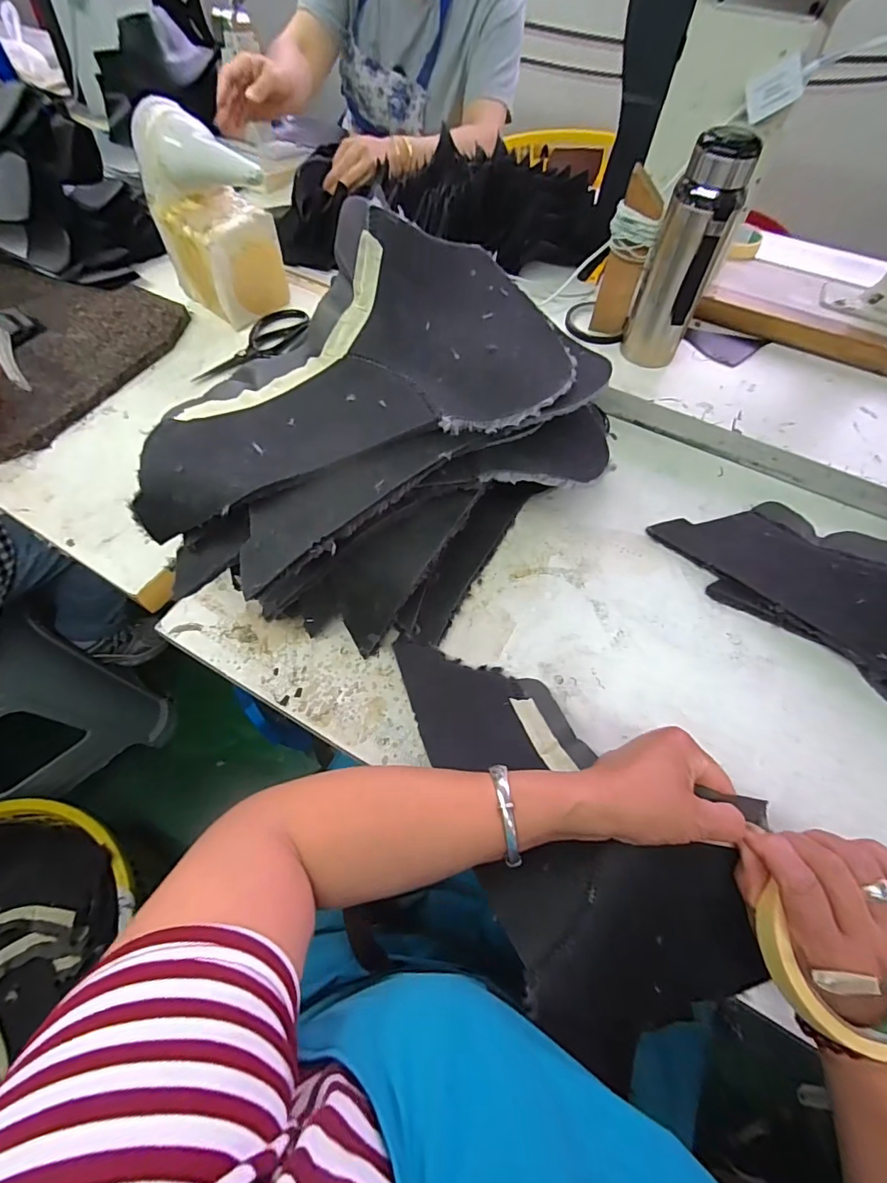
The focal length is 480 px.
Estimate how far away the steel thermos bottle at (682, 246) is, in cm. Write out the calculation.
Opposite edges: (739, 126), (642, 367)
Real size ~ 30.3 cm
Size in the image = sqrt((739 - 642)**2 + (367 - 126)**2) = 260 px
Distance = focal length * real size / size in the image = 480 * 30.3 / 260 = 55.9 cm
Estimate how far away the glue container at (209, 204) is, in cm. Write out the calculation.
Opposite edges: (178, 105), (234, 330)
Real size ~ 30.1 cm
Size in the image = sqrt((234 - 178)**2 + (330 - 105)**2) = 232 px
Distance = focal length * real size / size in the image = 480 * 30.1 / 232 = 62.3 cm
